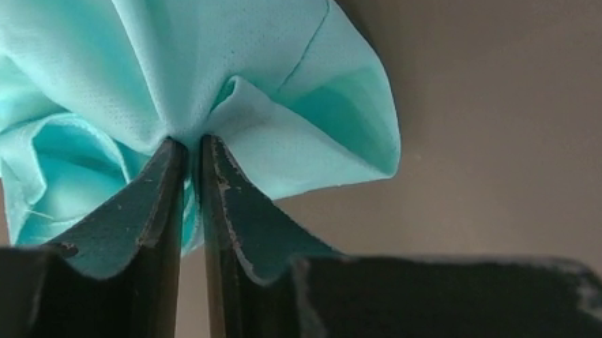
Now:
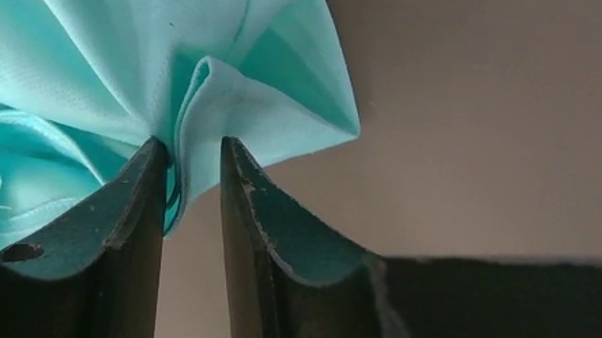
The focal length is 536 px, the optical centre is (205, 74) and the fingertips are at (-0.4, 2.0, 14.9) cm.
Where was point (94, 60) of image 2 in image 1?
[150, 75]
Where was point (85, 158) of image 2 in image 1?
[125, 170]
